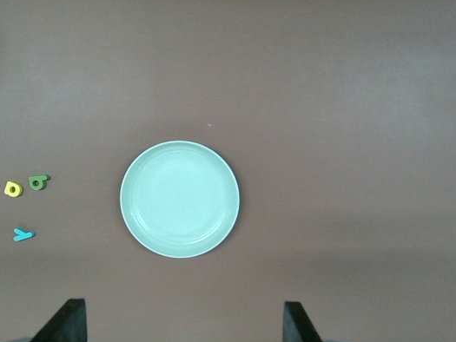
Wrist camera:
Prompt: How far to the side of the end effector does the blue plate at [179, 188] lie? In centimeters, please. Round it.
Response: left 4 cm

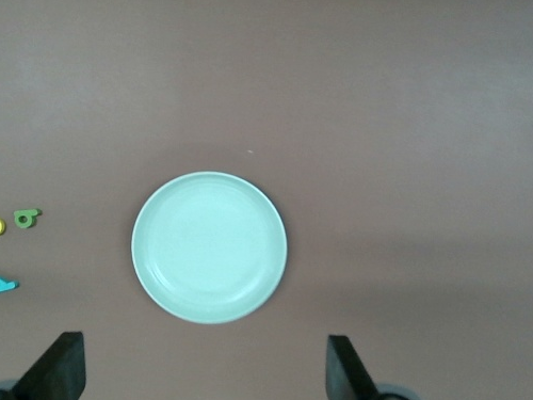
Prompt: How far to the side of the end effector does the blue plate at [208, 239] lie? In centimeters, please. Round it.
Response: left 2 cm

